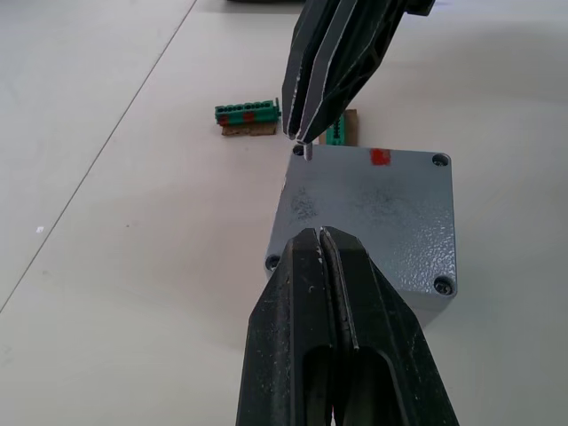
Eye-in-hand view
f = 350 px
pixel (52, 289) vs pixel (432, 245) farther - pixel (52, 289)
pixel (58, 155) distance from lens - 24 centimetres
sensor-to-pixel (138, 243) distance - 19 centimetres
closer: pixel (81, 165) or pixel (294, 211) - pixel (294, 211)
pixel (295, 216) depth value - 14 centimetres
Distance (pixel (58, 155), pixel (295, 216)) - 20 centimetres
